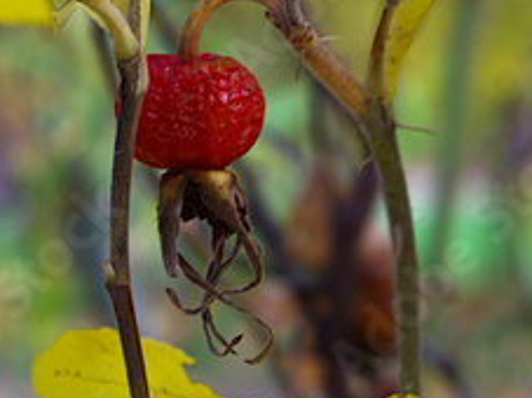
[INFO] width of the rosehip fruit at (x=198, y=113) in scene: 2.2 centimetres
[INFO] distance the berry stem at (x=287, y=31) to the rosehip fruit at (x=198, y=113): 2.2 centimetres
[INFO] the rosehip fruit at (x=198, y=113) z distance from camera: 27.6 centimetres
